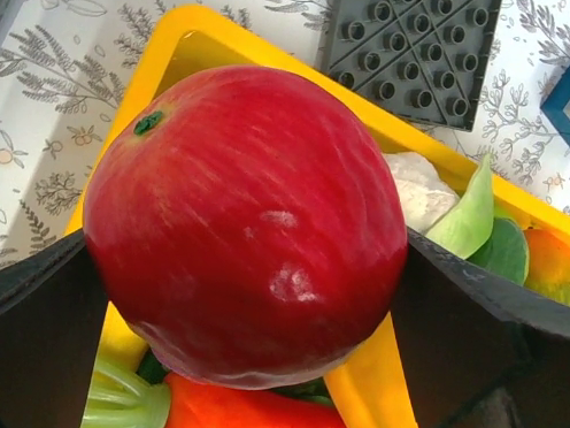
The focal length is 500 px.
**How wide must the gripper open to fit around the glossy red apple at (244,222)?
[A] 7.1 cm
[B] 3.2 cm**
A

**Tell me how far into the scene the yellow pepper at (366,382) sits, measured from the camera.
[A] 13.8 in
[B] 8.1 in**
B

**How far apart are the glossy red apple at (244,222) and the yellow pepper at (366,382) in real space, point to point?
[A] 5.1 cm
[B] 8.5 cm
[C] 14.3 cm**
C

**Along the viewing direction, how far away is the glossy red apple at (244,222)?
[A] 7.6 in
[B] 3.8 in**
B

